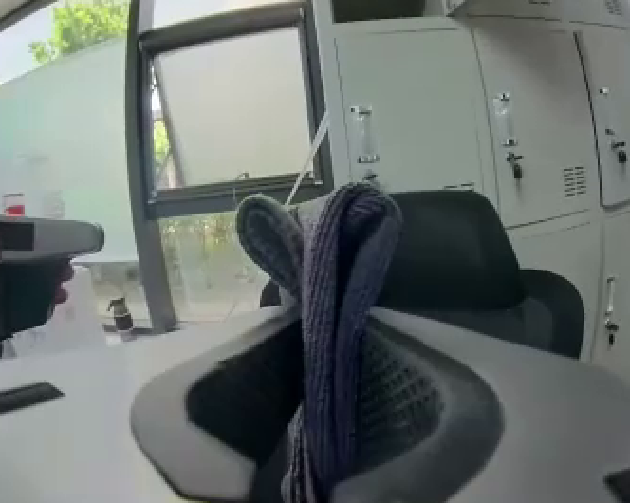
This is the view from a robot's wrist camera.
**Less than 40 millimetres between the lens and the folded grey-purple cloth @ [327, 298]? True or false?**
False.

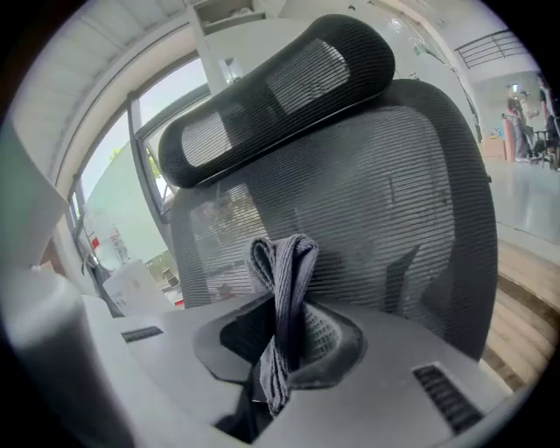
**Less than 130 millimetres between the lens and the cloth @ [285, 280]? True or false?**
True.

